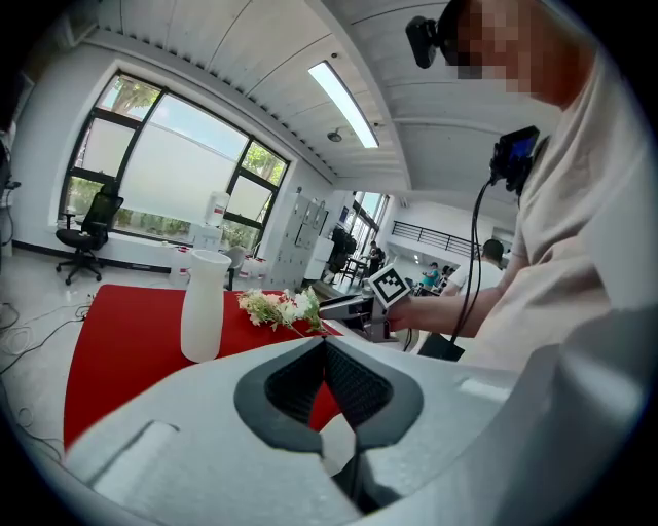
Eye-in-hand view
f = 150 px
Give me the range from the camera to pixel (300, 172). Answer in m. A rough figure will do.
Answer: Approx. 3.02 m.
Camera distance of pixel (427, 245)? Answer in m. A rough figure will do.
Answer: Approx. 4.46 m.
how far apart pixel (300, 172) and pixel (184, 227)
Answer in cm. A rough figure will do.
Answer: Approx. 247 cm.
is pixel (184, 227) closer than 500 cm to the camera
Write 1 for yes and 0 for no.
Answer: 1
